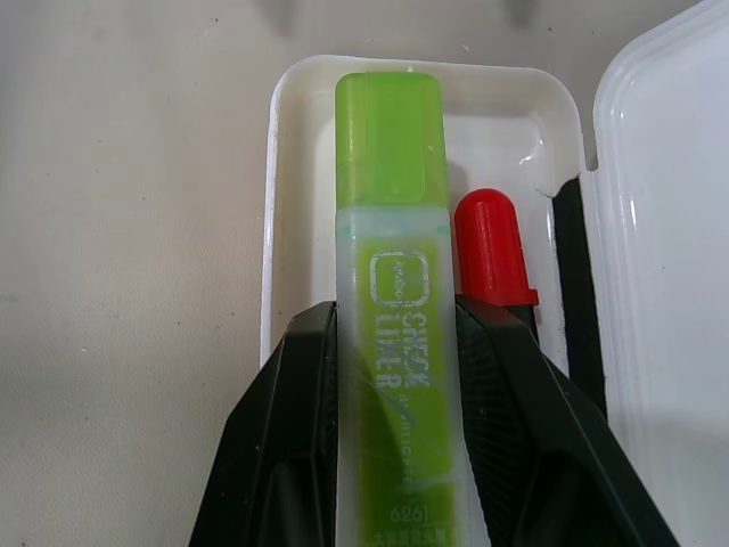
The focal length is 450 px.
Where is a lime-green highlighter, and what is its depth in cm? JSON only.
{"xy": [388, 308], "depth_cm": 8.6}
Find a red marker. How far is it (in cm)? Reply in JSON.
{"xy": [492, 245], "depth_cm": 11.5}
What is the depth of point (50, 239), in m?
0.126
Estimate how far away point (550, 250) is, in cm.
13.3
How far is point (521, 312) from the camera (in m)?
0.115
